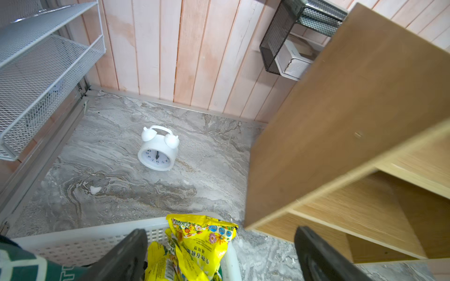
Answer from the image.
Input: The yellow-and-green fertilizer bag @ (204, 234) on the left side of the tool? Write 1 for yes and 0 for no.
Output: 1
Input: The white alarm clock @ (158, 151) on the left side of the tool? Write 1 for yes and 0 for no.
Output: 1
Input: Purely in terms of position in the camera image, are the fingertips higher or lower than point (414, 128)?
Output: lower
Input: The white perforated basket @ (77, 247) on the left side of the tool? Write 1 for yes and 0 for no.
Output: 1
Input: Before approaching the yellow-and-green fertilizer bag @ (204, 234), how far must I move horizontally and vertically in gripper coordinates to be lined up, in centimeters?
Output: left 2.9 centimeters / down 15.6 centimeters
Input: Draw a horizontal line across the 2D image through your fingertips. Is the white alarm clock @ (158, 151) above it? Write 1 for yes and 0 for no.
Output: 1
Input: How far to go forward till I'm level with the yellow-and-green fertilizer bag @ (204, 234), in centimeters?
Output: 10.6 centimeters
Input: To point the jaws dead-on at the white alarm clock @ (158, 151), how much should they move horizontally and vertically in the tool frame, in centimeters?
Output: left 14.9 centimeters / down 9.7 centimeters
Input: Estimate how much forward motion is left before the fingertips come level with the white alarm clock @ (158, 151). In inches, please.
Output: 10.3 inches
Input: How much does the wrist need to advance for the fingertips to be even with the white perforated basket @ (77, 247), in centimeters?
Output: 8.0 centimeters
